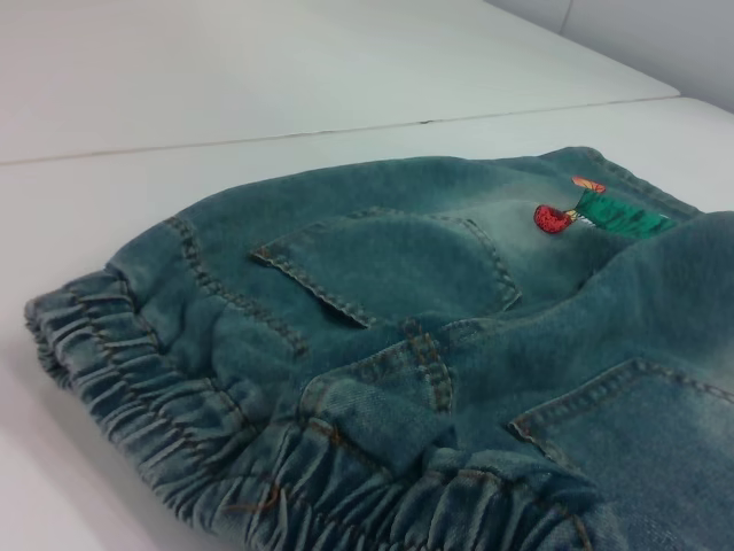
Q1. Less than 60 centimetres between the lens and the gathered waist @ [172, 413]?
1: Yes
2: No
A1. 1

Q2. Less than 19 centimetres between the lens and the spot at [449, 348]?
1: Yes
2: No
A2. 2

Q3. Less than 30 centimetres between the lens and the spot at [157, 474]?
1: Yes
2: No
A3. 1

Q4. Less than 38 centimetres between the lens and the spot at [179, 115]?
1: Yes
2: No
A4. 2

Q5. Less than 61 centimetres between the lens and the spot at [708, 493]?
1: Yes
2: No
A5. 1

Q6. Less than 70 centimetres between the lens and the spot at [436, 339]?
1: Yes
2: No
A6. 1

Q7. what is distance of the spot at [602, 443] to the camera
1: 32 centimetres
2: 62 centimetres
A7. 1

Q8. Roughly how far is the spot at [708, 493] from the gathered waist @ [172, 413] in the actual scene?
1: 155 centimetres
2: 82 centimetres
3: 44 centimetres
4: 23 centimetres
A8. 4

